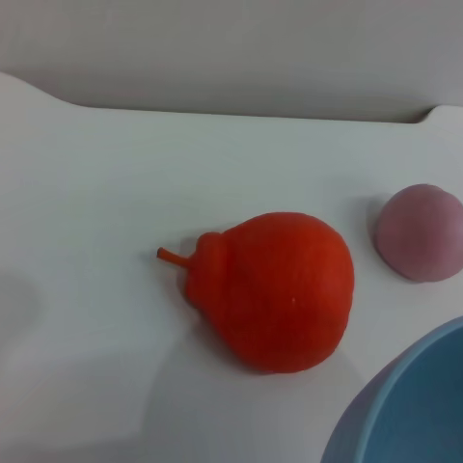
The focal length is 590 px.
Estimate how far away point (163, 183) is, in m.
0.349
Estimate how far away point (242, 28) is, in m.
0.361
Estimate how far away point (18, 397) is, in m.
0.254
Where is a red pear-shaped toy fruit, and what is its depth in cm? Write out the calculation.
Pixel: (271, 280)
Endpoints: (243, 223), (292, 371)
Size in the image = sqrt((292 - 243)**2 + (371 - 223)**2) = 156 px
Real size ~ 8.0 cm
Distance from the camera = focal length * real size / size in the image = 590 * 8.0 / 156 = 30.3 cm
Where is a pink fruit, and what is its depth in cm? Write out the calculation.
Pixel: (423, 238)
Endpoints: (390, 199), (460, 269)
Size in the image = sqrt((460 - 390)**2 + (269 - 199)**2) = 99 px
Real size ~ 6.2 cm
Distance from the camera = focal length * real size / size in the image = 590 * 6.2 / 99 = 36.9 cm
